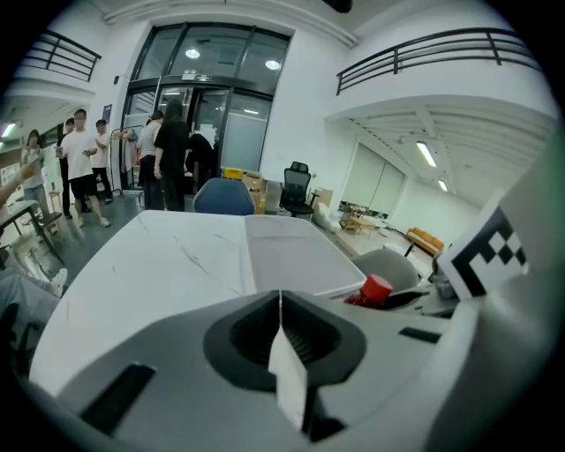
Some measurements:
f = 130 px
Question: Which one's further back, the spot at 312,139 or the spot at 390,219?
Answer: spot at 390,219

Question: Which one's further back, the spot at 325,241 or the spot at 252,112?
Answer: spot at 252,112

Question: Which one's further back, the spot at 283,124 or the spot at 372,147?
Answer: spot at 372,147

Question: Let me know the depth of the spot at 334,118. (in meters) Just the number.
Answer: 2.36

